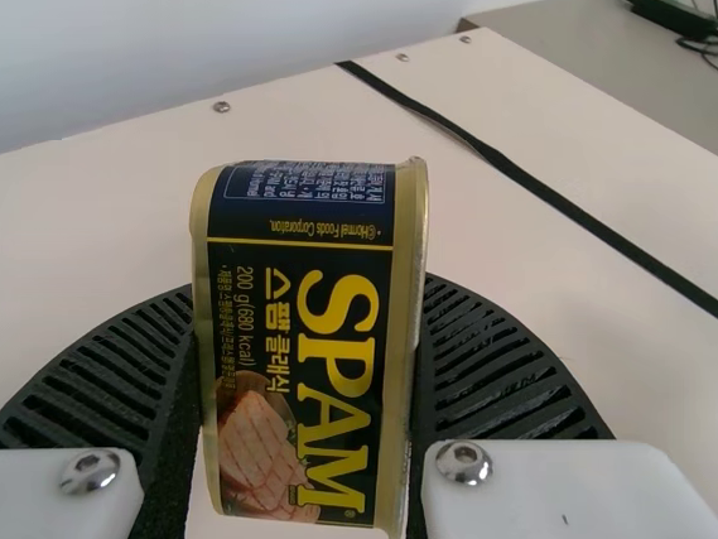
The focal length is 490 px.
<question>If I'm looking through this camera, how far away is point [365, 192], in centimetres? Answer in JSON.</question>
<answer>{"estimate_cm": 10.0}</answer>
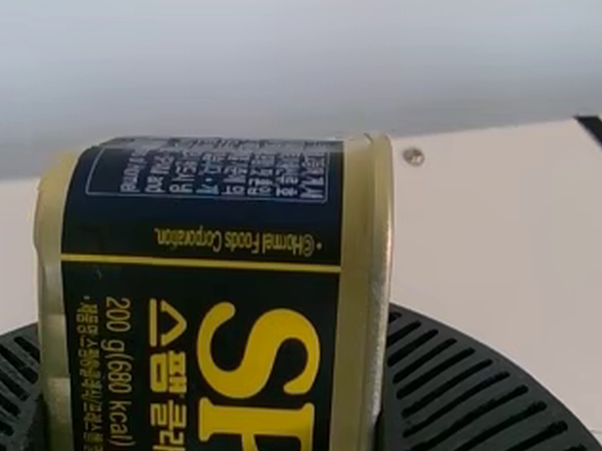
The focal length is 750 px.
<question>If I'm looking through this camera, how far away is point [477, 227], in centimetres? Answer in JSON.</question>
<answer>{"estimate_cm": 45.7}</answer>
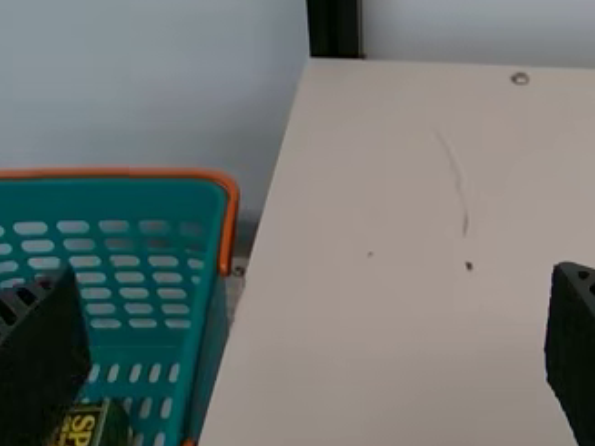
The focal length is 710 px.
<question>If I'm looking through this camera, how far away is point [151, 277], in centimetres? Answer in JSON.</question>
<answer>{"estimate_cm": 63.0}</answer>
